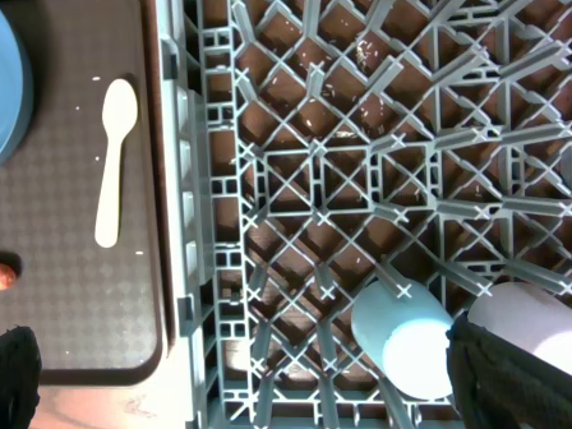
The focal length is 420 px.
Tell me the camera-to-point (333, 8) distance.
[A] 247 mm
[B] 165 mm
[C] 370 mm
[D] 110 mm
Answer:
[C] 370 mm
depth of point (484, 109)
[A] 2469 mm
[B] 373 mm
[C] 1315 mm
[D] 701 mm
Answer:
[B] 373 mm
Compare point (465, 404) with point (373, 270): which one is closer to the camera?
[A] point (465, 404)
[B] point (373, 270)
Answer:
[A] point (465, 404)
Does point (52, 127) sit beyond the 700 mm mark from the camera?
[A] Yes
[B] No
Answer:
[B] No
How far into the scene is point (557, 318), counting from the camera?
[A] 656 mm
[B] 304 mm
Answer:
[B] 304 mm
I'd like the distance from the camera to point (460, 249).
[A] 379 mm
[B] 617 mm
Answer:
[A] 379 mm
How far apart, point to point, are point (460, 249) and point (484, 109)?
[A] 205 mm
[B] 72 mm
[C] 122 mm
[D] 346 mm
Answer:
[C] 122 mm
